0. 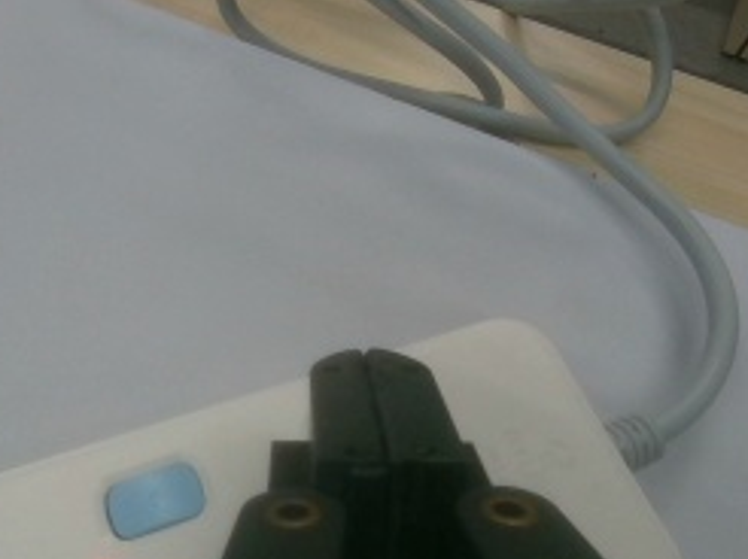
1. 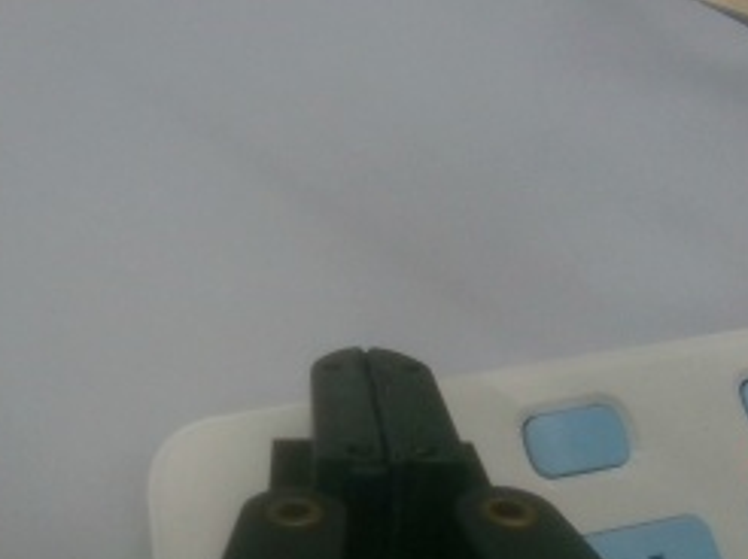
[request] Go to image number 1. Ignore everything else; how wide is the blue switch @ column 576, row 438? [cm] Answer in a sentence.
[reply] A gripper closing on the blue switch @ column 576, row 438 needs an opening of about 1.2 cm.
